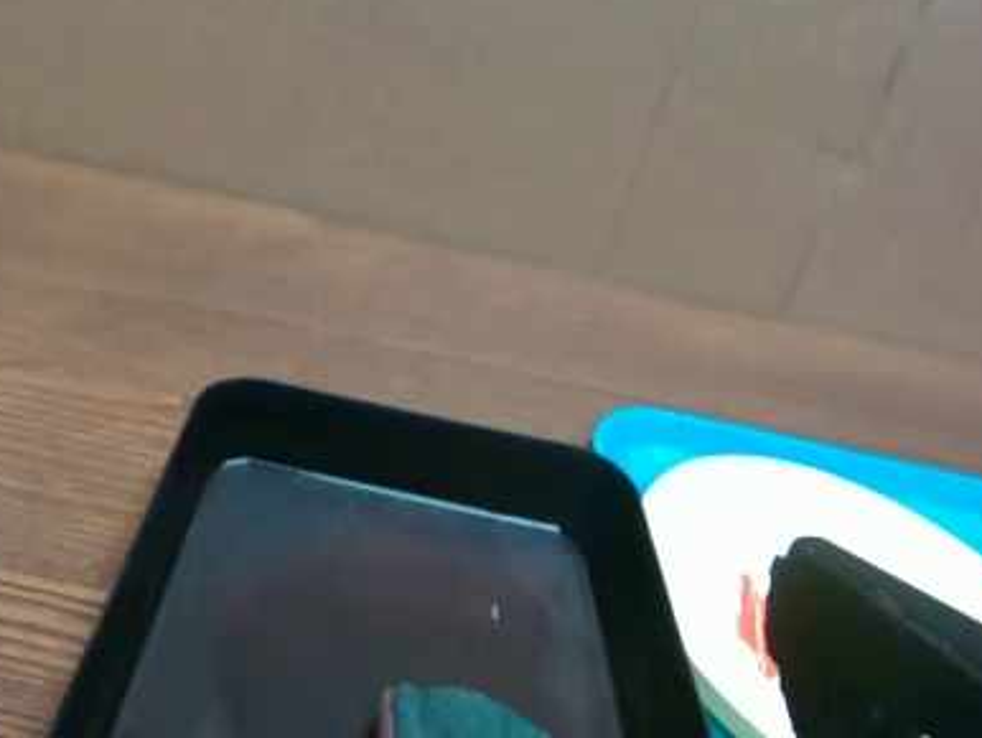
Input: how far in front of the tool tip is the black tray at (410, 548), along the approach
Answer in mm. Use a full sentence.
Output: Looking down the gripper's axis, the fingertips are behind the black tray at (410, 548) by 189 mm.
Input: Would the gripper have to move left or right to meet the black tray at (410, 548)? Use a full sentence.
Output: With the gripper as reference, the black tray at (410, 548) sits to the right.
